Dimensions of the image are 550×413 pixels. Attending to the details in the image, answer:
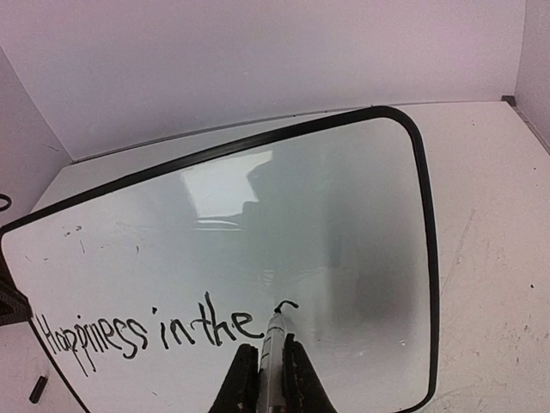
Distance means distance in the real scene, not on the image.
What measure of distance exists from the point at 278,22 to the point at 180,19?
0.181 meters

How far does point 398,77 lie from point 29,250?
58.2 cm

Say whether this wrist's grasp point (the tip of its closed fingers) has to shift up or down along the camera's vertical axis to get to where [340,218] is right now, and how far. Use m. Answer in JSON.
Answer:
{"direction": "up", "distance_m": 0.047}

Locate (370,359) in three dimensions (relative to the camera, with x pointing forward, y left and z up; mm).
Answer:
(156, -61, -90)

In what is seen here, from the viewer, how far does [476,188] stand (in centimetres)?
31.1

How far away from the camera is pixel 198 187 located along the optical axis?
146 millimetres

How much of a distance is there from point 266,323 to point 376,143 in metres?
0.111

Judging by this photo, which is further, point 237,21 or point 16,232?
point 237,21

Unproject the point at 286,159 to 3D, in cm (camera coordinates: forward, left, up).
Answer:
(13.9, -0.9, 2.3)

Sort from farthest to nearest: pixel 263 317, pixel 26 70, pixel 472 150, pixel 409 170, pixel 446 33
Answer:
pixel 26 70, pixel 446 33, pixel 472 150, pixel 263 317, pixel 409 170

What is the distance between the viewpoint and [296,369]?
0.073 m

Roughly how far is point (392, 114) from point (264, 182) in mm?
71

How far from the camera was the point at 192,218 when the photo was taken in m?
0.149

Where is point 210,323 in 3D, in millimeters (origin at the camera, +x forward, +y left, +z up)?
(161, 34, -66)

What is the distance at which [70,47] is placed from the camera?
509 millimetres

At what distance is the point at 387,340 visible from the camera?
6.00 inches

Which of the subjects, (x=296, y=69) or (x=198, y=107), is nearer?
(x=296, y=69)

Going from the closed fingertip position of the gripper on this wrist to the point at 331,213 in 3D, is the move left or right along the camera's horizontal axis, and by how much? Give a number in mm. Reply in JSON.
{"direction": "right", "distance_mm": 28}

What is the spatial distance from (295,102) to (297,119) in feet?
0.217

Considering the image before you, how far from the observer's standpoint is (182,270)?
15.6 centimetres

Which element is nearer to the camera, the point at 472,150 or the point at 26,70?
the point at 472,150

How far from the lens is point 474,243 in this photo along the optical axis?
265mm

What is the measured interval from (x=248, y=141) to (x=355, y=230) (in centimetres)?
6.8

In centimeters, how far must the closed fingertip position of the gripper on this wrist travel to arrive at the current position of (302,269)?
6.1

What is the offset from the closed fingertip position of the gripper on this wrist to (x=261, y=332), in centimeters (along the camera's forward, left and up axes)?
(6.5, 0.6, -1.9)

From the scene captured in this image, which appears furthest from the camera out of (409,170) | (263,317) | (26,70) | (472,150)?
(26,70)

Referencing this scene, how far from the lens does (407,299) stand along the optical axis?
0.146 meters
